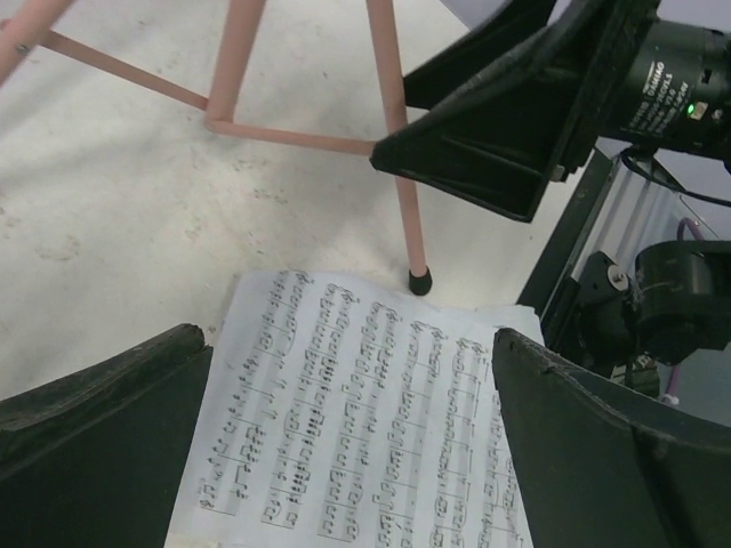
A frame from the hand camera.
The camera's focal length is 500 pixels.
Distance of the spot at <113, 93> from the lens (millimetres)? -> 381 millimeters.
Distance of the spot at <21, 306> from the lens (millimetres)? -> 305 millimeters.
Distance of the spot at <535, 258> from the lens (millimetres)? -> 509 millimeters.
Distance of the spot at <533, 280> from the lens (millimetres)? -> 496 millimeters.
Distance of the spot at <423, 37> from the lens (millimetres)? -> 560 millimeters.
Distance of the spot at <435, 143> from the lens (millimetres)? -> 225 millimeters.
